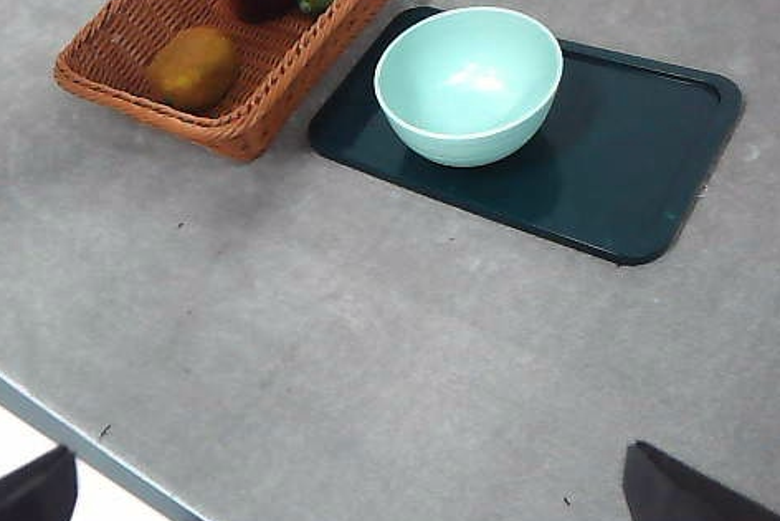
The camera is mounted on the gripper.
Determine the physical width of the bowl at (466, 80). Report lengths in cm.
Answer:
12.1 centimeters
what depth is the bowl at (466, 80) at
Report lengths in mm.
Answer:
534 millimeters
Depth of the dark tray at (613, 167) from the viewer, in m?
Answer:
0.490 meters
